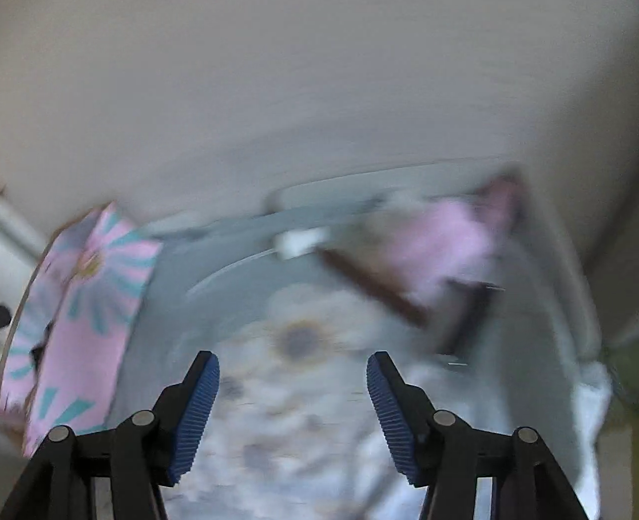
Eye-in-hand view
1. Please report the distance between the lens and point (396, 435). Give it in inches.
The camera sees point (396, 435) at a depth of 3.0 in.
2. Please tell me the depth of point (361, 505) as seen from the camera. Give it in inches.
The range from the camera to point (361, 505) is 7.2 in.
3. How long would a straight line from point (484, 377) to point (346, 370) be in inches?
The segment joining point (484, 377) and point (346, 370) has a length of 4.8 in.
